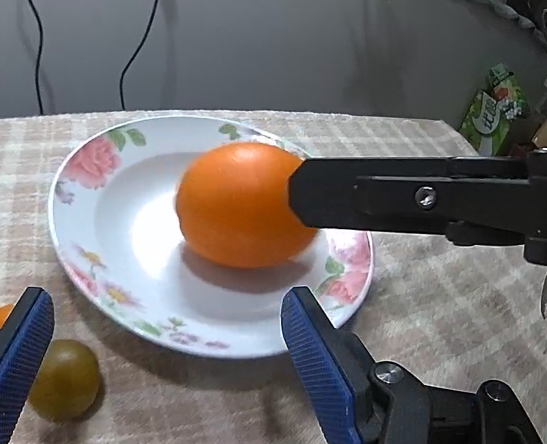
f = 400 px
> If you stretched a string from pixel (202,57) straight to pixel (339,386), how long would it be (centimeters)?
I'd say 49 cm.
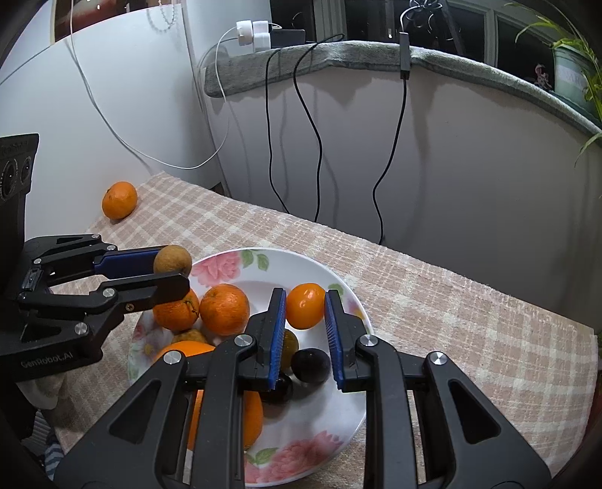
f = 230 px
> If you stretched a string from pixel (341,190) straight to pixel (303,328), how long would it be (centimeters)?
I'd say 34 cm.
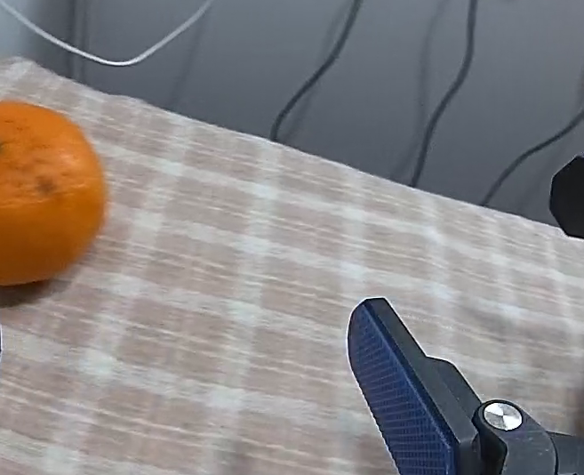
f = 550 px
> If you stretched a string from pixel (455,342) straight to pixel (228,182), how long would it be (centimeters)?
I'd say 13 cm.
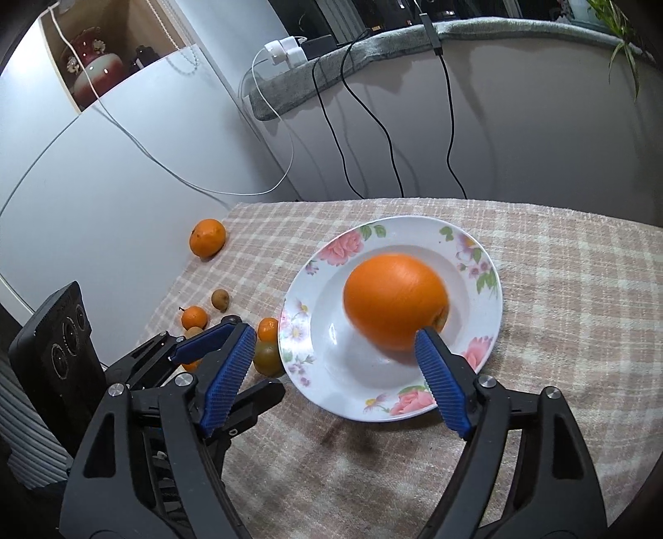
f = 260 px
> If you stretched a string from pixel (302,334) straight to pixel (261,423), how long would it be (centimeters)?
I'd say 9 cm.
